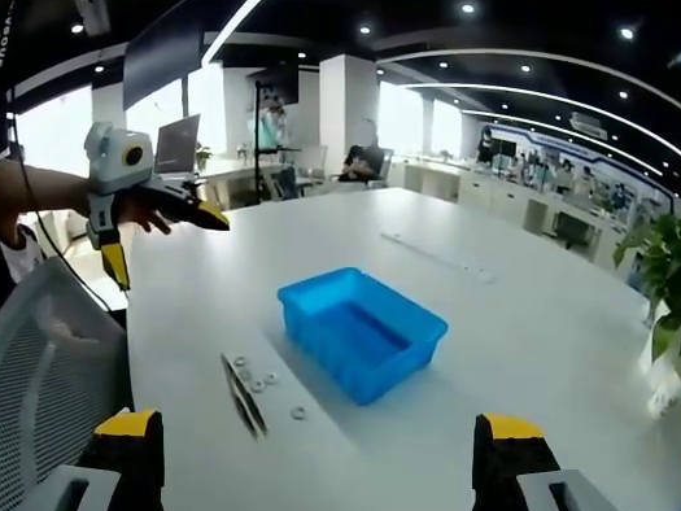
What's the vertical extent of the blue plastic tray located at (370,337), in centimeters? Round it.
5 cm
